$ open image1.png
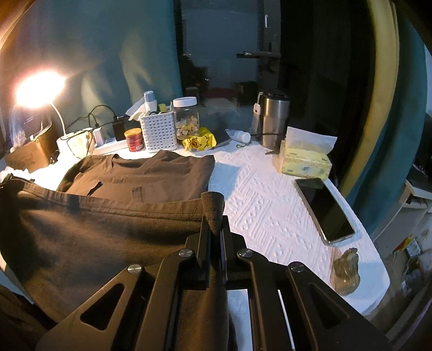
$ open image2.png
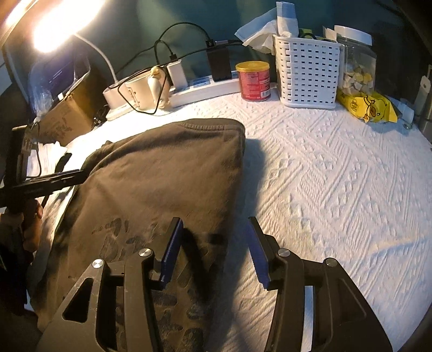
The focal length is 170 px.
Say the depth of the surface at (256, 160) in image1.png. 0.417 m from the camera.
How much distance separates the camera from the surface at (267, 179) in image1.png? 0.353 m or so.
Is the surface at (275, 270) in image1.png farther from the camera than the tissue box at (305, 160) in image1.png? no
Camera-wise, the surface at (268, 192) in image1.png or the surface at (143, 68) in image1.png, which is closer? The surface at (268, 192) in image1.png is in front.
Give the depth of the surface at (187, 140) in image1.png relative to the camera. Maybe 0.439 m.
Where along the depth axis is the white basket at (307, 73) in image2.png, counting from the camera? Roughly 0.176 m.
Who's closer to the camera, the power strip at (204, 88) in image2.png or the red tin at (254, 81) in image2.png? The red tin, by the look of it.
